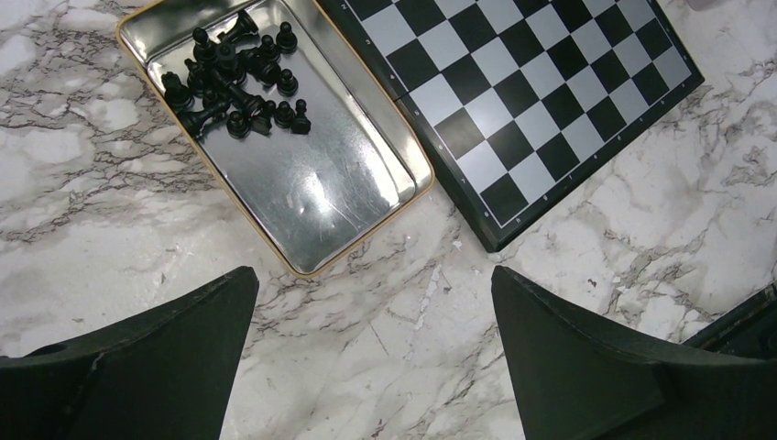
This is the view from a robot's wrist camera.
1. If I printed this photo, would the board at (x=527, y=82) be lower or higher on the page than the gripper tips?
higher
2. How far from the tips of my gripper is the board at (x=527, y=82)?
25.8 cm
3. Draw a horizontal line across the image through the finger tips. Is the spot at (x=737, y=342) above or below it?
below
